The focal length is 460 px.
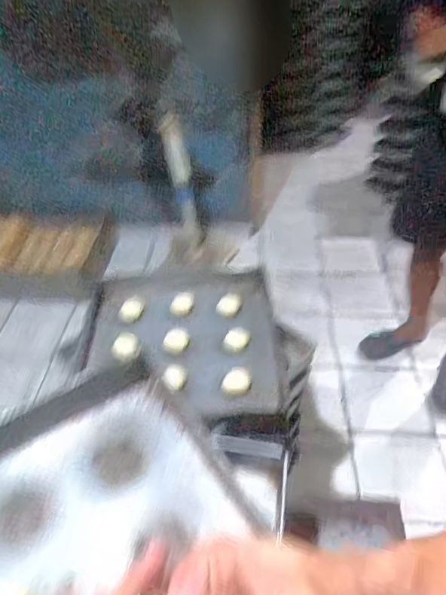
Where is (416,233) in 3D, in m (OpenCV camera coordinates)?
(0.614, -0.201, 1.445)

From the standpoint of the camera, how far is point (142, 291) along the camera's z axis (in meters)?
1.145

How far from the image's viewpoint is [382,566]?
0.252 meters

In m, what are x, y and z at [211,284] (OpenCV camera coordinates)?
(-0.030, -0.034, 1.165)

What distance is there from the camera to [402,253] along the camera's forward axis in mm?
1995

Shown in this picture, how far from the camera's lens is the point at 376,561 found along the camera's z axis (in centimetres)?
25.5

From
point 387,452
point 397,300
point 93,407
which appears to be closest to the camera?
point 93,407

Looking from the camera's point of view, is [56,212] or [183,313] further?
[56,212]

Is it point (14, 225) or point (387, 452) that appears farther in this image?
point (14, 225)

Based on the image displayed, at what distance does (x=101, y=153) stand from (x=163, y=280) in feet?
3.184

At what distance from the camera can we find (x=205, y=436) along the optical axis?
588 mm

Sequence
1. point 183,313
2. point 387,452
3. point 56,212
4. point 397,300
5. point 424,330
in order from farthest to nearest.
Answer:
point 56,212 > point 397,300 > point 424,330 > point 387,452 > point 183,313

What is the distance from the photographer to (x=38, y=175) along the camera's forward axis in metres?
2.093

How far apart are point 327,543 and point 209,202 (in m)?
1.891

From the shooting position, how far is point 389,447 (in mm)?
1524

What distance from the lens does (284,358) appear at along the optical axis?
1.088 meters

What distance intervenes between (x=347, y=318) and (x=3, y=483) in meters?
1.546

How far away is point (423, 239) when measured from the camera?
1.450 meters

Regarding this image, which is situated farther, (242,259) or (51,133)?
(242,259)

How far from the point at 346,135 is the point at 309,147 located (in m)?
0.197

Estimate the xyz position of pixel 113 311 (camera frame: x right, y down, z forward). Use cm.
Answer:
(-27.0, 3.4, 112.4)

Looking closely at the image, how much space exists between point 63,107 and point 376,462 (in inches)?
67.43

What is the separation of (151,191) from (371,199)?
113.1 centimetres
